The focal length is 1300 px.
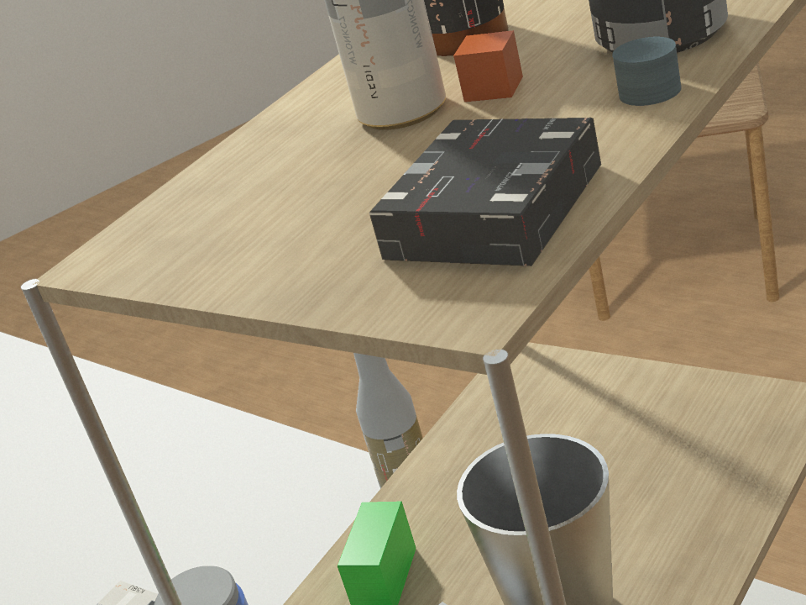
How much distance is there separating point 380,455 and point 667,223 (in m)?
2.100

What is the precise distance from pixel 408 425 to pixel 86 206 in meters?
3.171

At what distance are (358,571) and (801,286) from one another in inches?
91.12

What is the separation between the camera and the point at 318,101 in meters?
0.796

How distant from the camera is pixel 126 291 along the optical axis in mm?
638

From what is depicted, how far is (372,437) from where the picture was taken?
1.357 m

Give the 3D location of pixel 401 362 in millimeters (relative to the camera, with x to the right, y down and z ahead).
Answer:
(-3, 142, 3058)

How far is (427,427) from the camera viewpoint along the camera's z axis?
2.816 meters

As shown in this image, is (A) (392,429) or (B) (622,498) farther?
(A) (392,429)

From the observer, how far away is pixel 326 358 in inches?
124.10

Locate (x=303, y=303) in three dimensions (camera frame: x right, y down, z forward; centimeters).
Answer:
(-4.5, 0.1, 58.6)

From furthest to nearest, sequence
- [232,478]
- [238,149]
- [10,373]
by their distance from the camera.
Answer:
[10,373] → [232,478] → [238,149]

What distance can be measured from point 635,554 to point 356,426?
206.2 centimetres

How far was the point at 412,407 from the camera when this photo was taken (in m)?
1.361

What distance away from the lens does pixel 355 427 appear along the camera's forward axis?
288.0cm

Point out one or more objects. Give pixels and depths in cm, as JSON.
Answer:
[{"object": "block", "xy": [489, 66], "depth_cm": 72.3}]

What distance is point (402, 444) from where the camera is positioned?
1.358 metres

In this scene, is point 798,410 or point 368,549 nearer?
point 368,549
